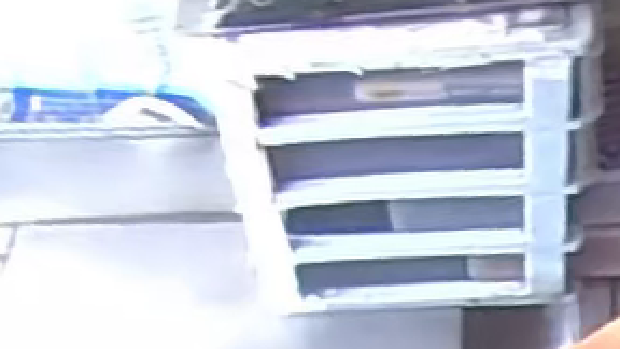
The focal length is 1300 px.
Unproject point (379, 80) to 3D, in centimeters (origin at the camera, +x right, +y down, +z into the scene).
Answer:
(3.9, -5.2, 71.8)

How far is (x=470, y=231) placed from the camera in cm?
82.1

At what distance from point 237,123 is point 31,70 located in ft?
1.012

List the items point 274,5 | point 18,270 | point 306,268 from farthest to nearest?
point 18,270 > point 306,268 > point 274,5

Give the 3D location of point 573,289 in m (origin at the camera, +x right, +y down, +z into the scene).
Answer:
(0.177, 0.078, 0.864)

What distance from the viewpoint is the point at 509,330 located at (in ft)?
2.966

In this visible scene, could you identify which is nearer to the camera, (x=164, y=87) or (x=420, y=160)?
(x=420, y=160)

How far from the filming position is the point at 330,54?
705 millimetres

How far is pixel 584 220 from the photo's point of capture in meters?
0.821

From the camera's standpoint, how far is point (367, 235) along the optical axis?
2.744ft

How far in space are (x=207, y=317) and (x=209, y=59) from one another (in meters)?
0.242

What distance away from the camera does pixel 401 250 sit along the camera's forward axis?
844mm

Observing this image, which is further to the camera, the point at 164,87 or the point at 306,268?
the point at 164,87

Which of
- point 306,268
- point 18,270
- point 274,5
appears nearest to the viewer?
point 274,5

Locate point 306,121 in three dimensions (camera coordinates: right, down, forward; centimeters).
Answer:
(-0.2, -3.0, 74.7)

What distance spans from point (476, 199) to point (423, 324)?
0.446ft

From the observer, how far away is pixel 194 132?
3.332 feet

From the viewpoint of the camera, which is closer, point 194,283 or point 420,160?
point 420,160

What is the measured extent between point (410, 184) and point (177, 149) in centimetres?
28.5

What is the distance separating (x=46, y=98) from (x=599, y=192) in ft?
1.492

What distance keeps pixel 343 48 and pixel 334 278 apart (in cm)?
21.9

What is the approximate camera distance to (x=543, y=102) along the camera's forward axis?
717 millimetres

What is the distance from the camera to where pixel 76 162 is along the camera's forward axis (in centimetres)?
104.1
